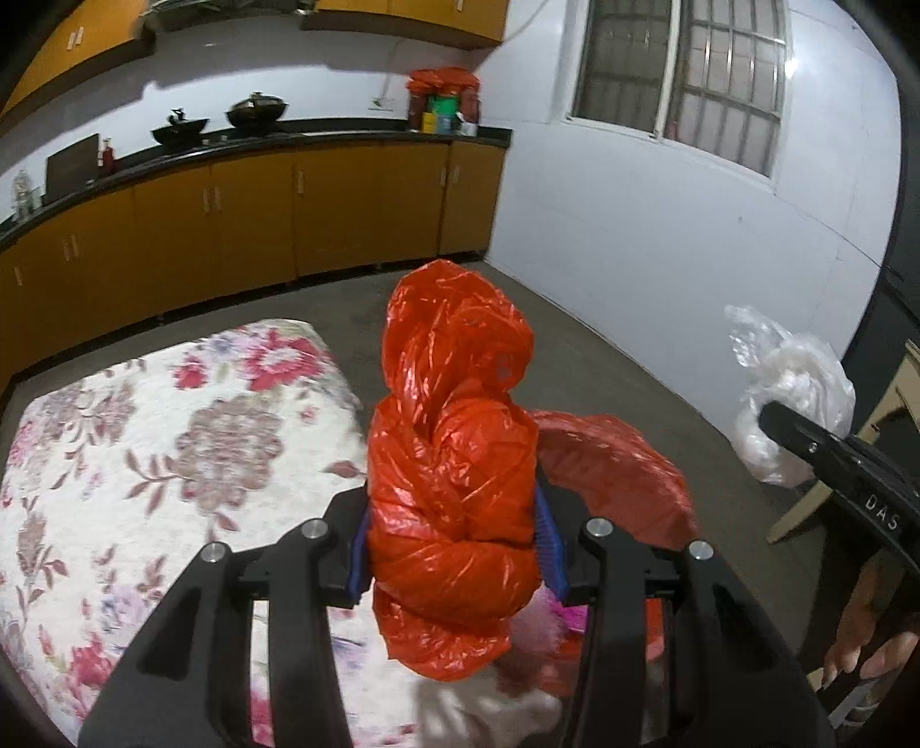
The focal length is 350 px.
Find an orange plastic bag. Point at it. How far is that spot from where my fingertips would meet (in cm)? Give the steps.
Where the fingertips would meet: pixel (457, 468), depth ≈ 13.1 cm
Orange plastic bag: pixel (452, 450), depth ≈ 9.3 cm
Forward = object depth − fingertip depth = 9.3 − 13.1 = -3.8 cm
Right of the fingertips ≈ -0.1 cm
Down from the fingertips ≈ -1.5 cm
Distance = √(forward² + right² + down²) = √((-3.8)² + (-0.1)² + (-1.5)²) = 4.1 cm
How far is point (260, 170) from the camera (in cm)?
114.0
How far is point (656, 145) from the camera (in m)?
1.05
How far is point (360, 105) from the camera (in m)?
1.59
